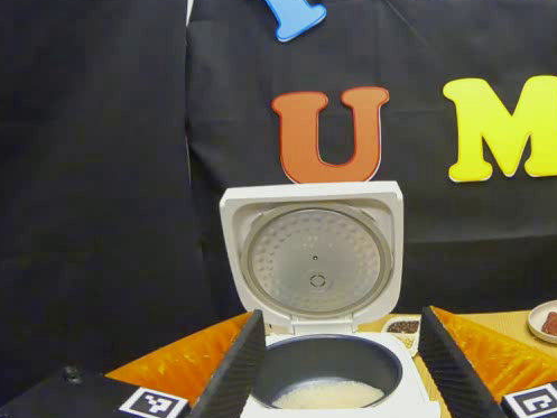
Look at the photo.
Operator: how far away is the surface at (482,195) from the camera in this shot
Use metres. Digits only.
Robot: 0.811
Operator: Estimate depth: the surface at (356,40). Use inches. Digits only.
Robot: 34.5
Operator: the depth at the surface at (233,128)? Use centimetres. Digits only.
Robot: 100.9
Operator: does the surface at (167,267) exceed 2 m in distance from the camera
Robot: No
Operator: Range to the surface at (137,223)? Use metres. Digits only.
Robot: 0.924
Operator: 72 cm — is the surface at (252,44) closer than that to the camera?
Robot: No
